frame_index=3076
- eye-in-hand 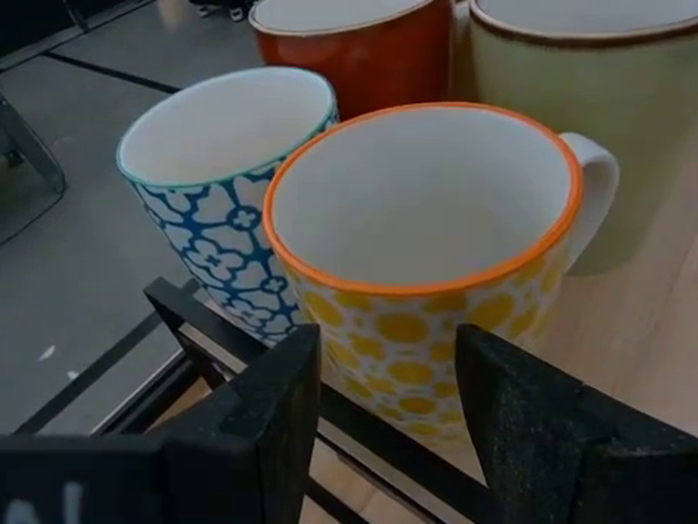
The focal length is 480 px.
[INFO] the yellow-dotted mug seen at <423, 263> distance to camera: 17 centimetres
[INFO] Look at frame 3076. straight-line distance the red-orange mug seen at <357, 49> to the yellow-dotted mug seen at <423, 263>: 9 centimetres
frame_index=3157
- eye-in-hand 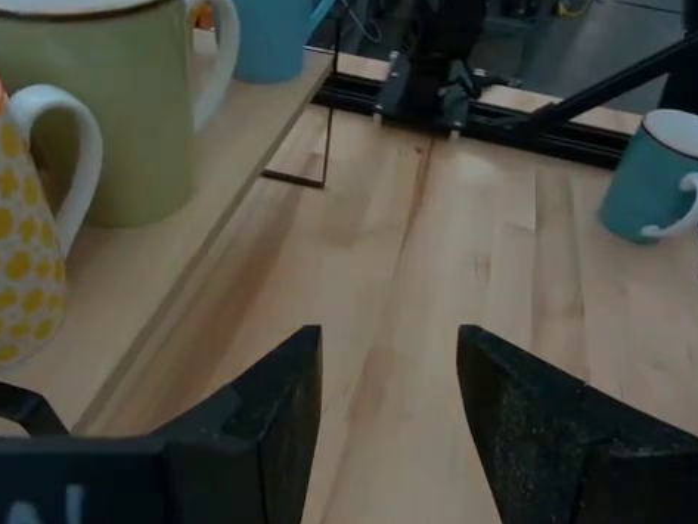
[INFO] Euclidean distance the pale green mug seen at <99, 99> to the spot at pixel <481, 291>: 36 centimetres
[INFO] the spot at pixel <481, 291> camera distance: 46 centimetres
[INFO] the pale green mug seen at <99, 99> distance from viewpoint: 21 centimetres
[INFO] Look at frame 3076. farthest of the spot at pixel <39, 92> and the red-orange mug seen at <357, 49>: the spot at pixel <39, 92>
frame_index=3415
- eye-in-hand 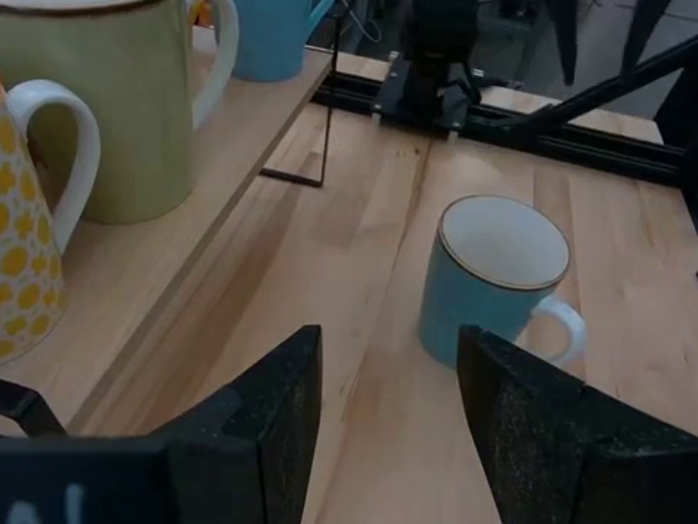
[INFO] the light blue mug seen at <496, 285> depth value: 32 centimetres
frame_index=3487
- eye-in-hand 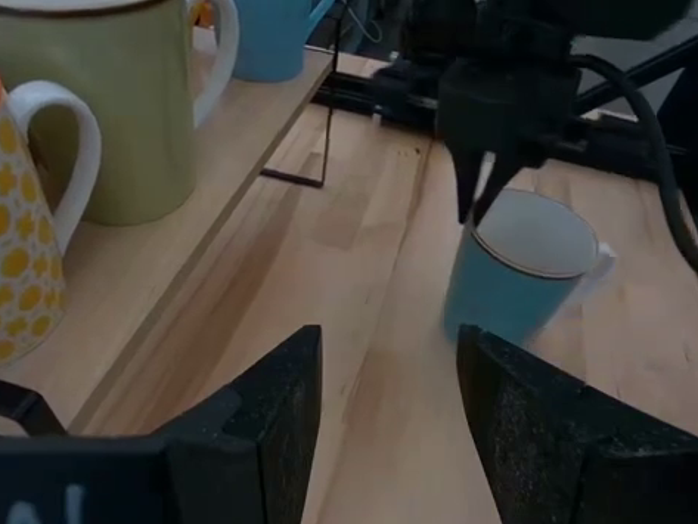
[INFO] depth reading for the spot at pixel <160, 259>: 25 centimetres
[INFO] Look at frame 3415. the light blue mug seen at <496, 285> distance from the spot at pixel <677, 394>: 23 centimetres
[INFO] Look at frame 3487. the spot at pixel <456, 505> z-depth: 32 centimetres
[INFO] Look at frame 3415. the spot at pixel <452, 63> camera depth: 62 centimetres
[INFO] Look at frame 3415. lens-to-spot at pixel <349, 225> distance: 51 centimetres
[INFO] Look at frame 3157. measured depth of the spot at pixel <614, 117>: 73 centimetres
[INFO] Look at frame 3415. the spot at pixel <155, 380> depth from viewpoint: 37 centimetres
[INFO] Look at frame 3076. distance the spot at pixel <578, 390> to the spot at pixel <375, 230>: 10 centimetres
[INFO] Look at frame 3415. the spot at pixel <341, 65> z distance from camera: 75 centimetres
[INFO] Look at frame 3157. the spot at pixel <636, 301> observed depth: 47 centimetres
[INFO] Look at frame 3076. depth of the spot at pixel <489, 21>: 16 centimetres
